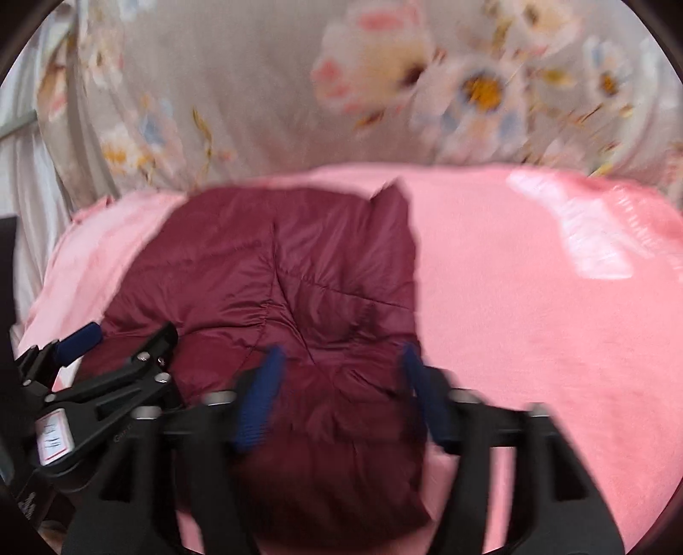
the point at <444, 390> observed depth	8.3 centimetres.
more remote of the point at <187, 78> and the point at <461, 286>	The point at <187, 78>.
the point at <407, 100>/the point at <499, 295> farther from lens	The point at <407, 100>.
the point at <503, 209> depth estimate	27.9 centimetres.
